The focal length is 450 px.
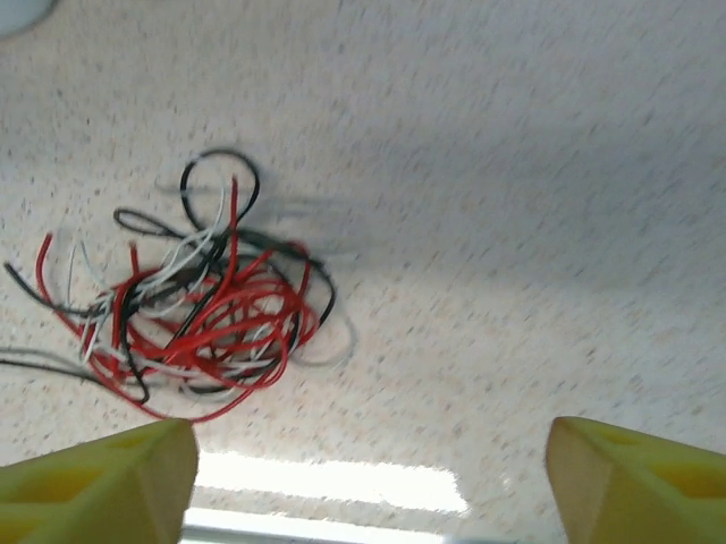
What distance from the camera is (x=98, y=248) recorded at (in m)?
0.280

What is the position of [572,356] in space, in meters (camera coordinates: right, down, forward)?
(0.118, 0.046, 0.252)

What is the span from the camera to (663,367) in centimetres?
24.8

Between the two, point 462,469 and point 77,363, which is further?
point 77,363

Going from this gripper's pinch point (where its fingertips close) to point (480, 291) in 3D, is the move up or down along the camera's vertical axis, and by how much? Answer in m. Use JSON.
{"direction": "up", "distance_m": 0.026}

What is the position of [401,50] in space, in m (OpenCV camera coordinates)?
(0.023, -0.142, 0.276)

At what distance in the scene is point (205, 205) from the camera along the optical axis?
0.277 metres

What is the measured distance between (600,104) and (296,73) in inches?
7.37

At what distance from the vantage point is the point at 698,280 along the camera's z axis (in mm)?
251

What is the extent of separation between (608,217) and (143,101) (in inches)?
11.76

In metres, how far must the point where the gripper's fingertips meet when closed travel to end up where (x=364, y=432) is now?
0.173

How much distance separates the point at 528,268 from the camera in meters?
0.259

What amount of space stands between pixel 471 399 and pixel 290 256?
134 millimetres

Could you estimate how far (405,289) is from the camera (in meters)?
0.263

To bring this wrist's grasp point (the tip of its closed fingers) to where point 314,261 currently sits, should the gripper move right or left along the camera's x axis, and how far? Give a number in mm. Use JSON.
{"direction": "left", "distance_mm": 31}

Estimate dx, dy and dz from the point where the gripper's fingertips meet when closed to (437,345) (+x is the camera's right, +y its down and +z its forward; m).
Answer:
(0.041, 0.005, 0.165)

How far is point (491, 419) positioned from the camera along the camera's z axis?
252 mm

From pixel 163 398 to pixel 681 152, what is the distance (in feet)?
1.117

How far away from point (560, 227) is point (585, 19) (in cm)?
13.1

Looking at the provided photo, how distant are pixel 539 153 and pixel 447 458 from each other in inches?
7.35

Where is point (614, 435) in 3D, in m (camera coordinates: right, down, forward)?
(0.045, 0.029, 0.080)

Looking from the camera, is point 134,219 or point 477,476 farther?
point 134,219

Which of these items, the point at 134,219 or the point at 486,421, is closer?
the point at 486,421

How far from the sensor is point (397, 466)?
25.3 cm

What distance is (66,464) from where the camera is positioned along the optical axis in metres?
0.072
